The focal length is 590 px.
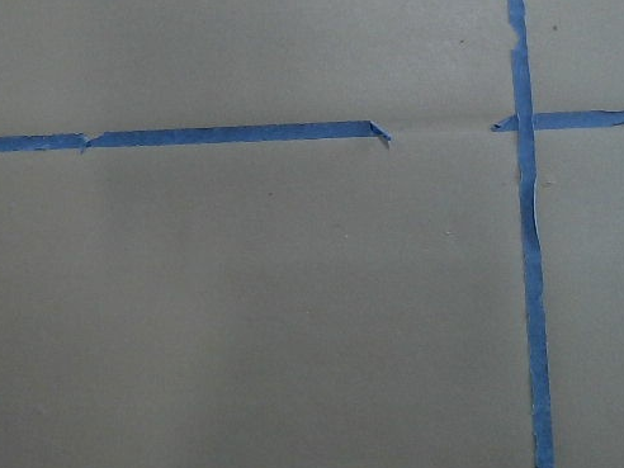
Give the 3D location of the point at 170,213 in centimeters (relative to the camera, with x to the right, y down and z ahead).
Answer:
(-8.7, -1.2, 35.9)

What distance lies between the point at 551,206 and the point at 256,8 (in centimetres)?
21.7

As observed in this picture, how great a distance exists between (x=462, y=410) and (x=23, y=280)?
27.3cm

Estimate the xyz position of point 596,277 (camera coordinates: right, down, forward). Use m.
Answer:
(0.160, 0.024, 0.332)

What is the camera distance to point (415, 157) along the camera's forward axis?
34.9 centimetres

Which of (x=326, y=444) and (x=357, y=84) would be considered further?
(x=357, y=84)

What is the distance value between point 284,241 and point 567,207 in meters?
0.165

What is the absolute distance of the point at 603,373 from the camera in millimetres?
325

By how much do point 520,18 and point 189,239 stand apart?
241mm

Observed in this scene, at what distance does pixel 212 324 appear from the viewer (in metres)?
0.349

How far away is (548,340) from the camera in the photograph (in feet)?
1.083

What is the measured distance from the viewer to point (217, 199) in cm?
35.7

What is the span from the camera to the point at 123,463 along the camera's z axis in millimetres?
344

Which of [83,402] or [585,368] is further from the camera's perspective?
[83,402]

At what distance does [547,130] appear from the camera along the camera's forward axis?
1.128 ft

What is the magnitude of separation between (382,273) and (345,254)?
0.079ft

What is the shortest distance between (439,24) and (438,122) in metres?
0.062

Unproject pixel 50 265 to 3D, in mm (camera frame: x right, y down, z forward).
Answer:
(-162, 20, 362)

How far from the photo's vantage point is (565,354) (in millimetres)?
328

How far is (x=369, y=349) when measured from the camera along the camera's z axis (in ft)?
1.110
